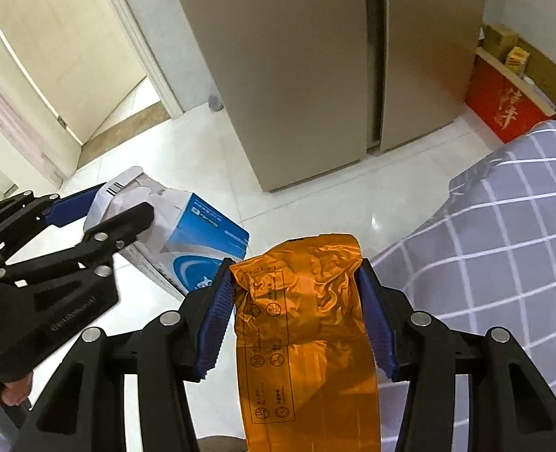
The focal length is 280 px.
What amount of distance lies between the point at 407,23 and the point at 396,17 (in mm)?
47

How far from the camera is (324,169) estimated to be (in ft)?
3.242

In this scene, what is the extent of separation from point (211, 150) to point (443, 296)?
121.0 centimetres

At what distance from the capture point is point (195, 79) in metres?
1.264

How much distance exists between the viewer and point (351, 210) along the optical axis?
94.0 cm

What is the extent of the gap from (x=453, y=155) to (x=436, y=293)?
1.055 m

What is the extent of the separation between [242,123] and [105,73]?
1.581m

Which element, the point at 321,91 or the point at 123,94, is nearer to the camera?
the point at 321,91

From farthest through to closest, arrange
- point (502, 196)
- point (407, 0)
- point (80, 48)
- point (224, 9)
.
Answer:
point (80, 48), point (407, 0), point (224, 9), point (502, 196)

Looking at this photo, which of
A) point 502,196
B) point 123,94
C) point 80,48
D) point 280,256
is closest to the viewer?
point 280,256

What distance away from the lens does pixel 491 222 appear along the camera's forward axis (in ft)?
0.470

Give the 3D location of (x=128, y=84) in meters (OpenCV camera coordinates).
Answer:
(-1.151, -1.014, 1.696)

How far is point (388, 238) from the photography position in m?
0.866

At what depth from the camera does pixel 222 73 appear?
572mm

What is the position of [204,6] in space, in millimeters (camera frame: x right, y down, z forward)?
(-158, -430, 419)

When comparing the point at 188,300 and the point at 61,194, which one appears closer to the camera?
the point at 188,300

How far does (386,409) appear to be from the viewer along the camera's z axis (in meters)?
0.118

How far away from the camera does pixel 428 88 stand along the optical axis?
0.778 metres

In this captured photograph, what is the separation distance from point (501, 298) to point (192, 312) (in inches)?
6.40

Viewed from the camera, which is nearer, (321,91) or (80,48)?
(321,91)

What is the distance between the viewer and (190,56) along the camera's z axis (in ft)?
3.756

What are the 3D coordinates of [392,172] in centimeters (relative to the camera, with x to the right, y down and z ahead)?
(42.5, -19.5, 97.1)

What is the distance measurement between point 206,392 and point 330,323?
2.830 ft
